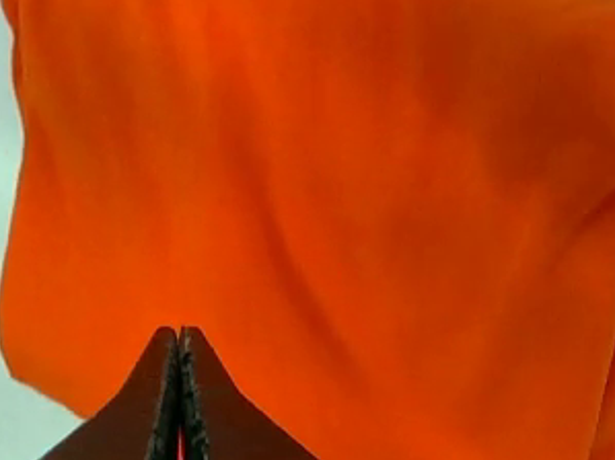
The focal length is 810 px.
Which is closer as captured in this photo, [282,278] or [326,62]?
[326,62]

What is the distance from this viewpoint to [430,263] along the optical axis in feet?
0.74

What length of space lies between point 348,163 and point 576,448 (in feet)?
0.31

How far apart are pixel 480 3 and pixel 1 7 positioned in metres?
0.21

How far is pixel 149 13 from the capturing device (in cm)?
25.6

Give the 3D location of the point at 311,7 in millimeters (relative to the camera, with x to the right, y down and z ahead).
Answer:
(1, -61, 224)

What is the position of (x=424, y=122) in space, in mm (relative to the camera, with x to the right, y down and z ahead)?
(29, -28, 215)

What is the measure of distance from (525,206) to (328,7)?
2.90 inches

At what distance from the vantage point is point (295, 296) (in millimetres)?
253

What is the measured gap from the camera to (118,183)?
0.28 meters

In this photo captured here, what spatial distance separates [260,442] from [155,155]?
18.9 centimetres

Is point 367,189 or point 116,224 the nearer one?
point 367,189

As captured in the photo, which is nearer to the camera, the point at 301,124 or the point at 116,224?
the point at 301,124

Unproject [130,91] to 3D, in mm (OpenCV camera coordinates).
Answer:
(-60, -47, 268)

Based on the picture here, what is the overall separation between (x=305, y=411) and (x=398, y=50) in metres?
0.12

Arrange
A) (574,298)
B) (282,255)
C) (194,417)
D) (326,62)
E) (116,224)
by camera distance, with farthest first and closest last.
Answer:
(116,224)
(282,255)
(326,62)
(574,298)
(194,417)

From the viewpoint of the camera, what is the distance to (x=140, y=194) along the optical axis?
276 mm

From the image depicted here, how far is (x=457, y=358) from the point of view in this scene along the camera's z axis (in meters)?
0.23

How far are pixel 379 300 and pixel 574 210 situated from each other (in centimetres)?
6.4

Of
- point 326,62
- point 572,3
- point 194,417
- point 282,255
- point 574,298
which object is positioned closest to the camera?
point 194,417

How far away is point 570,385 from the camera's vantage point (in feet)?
0.69

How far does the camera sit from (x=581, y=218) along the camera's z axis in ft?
0.64

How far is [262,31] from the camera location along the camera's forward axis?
0.773 feet
